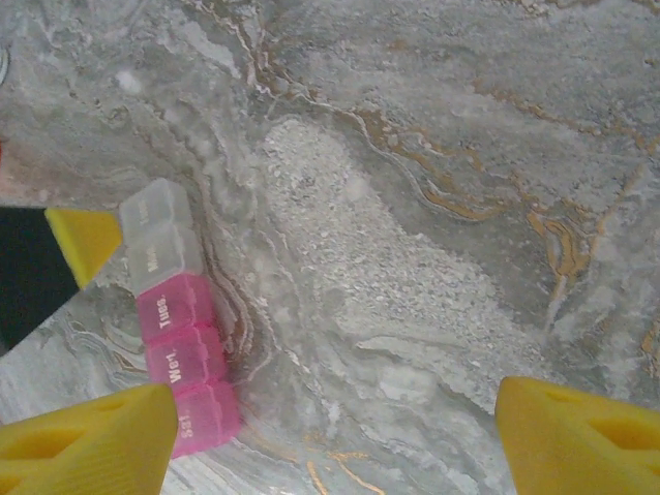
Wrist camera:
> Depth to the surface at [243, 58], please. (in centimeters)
Approximately 24.1 cm.
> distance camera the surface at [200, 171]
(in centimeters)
24.4 cm.
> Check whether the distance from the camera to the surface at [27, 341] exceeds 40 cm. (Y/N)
N
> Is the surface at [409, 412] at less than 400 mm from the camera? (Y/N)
Y
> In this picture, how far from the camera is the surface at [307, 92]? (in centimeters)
About 21.8 cm from the camera.
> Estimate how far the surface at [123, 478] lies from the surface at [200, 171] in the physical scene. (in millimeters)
Around 197 mm.
